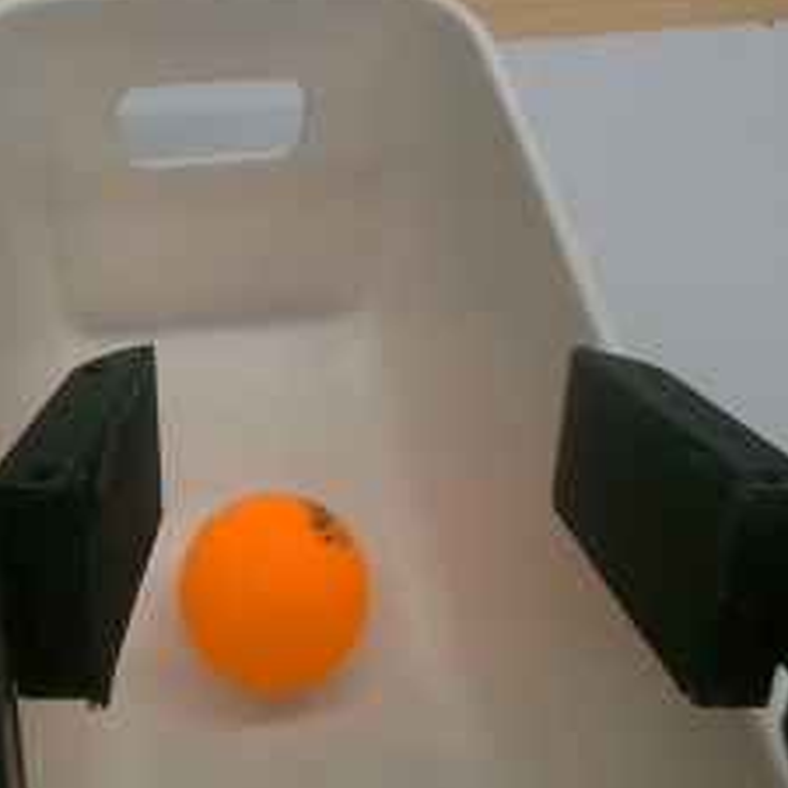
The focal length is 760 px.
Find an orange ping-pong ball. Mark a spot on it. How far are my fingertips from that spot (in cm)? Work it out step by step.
Where the fingertips would meet: at (351, 409), depth ≈ 11.2 cm
Orange ping-pong ball: at (271, 593), depth ≈ 15.5 cm
Forward = object depth - fingertip depth = 15.5 - 11.2 = 4.3 cm
Right of the fingertips ≈ -1.2 cm
Down from the fingertips ≈ 3.8 cm
Total distance = sqrt(forward^2 + right^2 + down^2) = sqrt(4.3^2 + (-1.2)^2 + 3.8^2) = 5.9 cm
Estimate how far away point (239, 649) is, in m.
0.157
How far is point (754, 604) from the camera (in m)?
0.071
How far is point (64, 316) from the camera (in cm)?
20.2
